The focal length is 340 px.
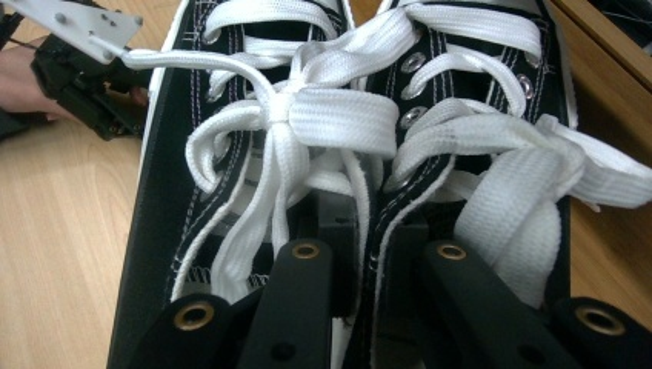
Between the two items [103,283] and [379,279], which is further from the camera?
[103,283]

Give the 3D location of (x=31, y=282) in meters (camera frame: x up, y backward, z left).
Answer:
(-0.092, -0.312, 0.276)

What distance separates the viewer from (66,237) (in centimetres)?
33.0

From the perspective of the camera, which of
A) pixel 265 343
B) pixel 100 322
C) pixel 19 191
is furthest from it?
pixel 19 191

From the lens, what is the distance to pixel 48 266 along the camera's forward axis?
0.318m

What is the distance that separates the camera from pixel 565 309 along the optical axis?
0.058 meters

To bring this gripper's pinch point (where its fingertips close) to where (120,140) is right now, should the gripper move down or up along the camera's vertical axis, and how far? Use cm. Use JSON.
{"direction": "up", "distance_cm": 5.6}

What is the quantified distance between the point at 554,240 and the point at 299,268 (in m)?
0.057

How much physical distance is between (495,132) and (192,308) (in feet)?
0.251

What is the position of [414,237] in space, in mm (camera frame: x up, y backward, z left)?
(-13, -80, -21)

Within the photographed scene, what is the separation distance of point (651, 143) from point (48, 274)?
1.692 ft

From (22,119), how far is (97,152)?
0.082m

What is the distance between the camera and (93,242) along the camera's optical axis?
0.331m

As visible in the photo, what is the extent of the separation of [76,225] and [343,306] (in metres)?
0.361

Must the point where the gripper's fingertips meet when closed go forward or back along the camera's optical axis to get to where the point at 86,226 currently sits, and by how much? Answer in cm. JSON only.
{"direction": "forward", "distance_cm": 22.4}

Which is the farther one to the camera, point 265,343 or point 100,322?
point 100,322

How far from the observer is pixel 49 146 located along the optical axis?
36.5cm

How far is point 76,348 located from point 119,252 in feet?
0.285

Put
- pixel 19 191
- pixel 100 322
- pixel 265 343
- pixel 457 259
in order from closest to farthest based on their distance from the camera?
1. pixel 265 343
2. pixel 457 259
3. pixel 100 322
4. pixel 19 191

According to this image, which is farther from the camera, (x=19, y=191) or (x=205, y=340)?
(x=19, y=191)

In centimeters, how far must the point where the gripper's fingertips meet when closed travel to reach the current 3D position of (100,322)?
31.4

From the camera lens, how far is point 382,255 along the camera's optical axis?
0.269 ft

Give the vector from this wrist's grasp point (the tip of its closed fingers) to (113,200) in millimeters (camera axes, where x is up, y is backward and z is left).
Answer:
(-11, -237, 232)

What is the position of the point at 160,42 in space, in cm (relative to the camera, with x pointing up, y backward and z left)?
(18.6, -43.5, 21.6)

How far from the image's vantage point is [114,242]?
13.13 inches

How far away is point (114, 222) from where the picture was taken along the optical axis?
34.1cm

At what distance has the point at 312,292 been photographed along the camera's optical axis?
6.2cm
